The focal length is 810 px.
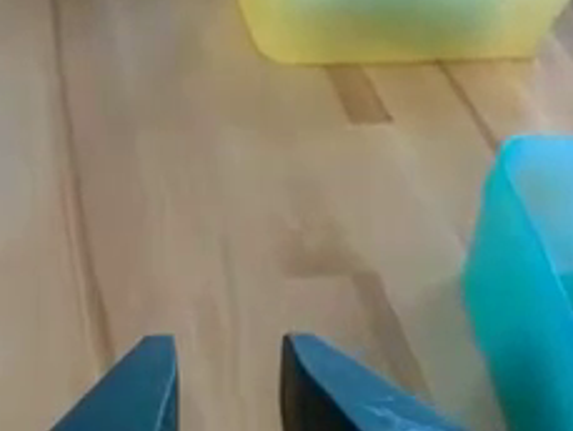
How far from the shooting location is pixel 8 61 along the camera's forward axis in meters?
0.41

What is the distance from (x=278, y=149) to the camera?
1.312 feet

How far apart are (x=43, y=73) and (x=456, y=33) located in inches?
8.77

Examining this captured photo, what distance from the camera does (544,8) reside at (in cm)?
46.5

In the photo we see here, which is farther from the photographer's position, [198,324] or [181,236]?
[181,236]

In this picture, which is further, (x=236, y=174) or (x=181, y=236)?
(x=236, y=174)

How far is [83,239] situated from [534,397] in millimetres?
182

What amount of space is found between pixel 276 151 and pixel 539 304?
15.6 cm

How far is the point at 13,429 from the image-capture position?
0.27m

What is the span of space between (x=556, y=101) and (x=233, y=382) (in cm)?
26.7

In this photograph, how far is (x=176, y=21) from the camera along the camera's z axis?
0.47 m

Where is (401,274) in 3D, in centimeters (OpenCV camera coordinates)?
(4.7, 2.5, 35.6)

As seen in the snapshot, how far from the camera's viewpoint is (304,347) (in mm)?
104

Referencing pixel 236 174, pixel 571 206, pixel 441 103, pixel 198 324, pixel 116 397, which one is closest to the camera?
pixel 116 397

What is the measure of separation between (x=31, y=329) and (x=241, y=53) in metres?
0.21

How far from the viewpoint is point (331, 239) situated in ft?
1.19

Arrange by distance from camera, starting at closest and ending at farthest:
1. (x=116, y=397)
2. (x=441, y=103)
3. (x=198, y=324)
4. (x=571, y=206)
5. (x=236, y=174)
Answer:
(x=116, y=397)
(x=198, y=324)
(x=571, y=206)
(x=236, y=174)
(x=441, y=103)

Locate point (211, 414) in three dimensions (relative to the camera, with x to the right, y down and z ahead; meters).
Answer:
(-0.028, 0.071, 0.289)

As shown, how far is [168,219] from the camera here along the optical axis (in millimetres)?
353

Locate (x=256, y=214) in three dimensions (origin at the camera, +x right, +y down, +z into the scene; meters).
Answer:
(-0.015, 0.000, 0.366)

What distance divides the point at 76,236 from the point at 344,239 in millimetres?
116

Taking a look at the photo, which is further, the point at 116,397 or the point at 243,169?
the point at 243,169

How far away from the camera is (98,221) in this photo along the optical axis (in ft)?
1.13
